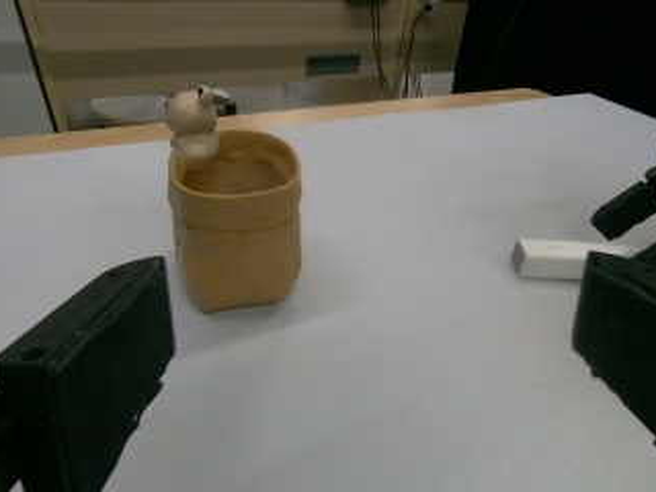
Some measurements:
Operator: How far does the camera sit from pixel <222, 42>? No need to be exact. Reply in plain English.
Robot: 1.37 m.
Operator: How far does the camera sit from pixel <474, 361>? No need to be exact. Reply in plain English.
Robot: 0.23 m.
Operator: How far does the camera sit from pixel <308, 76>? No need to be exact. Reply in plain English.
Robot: 1.57 m.
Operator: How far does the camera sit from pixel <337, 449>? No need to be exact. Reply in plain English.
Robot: 0.19 m.
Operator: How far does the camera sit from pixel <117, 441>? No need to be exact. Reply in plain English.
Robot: 0.07 m.
